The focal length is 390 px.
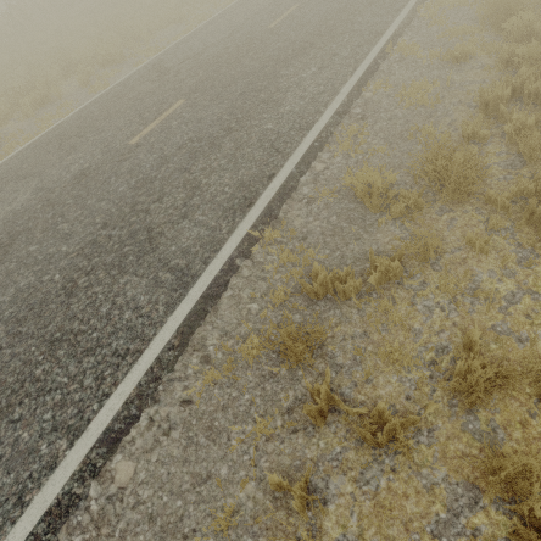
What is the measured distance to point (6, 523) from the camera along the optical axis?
3638 millimetres

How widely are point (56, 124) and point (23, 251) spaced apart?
532cm

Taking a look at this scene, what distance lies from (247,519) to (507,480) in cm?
197

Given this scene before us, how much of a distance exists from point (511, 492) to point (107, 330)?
4.17 meters

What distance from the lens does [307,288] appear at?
171 inches

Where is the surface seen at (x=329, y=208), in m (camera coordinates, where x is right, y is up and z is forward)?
(0.84, 0.88, 5.38)

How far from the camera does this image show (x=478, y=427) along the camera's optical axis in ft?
10.6

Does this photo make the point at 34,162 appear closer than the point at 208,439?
No

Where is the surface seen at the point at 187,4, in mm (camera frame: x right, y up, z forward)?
(-3703, 11883, 16588)

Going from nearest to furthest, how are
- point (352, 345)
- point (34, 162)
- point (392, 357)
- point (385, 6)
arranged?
point (392, 357), point (352, 345), point (34, 162), point (385, 6)

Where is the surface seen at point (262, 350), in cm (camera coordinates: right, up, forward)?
(-7, -82, 421)

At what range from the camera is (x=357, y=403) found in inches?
142

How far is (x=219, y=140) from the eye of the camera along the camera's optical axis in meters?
6.97

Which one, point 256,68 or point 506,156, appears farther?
point 256,68

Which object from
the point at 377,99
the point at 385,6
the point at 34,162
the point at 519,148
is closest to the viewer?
the point at 519,148

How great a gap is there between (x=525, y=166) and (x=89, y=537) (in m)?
6.23

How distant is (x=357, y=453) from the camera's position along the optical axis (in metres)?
3.35

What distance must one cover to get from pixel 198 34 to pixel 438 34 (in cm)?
763

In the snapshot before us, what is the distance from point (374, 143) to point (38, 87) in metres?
11.5

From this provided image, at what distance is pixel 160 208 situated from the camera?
238 inches

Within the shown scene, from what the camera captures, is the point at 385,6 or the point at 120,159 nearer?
the point at 120,159

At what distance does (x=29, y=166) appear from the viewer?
8.38 meters

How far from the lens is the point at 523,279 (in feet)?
12.9
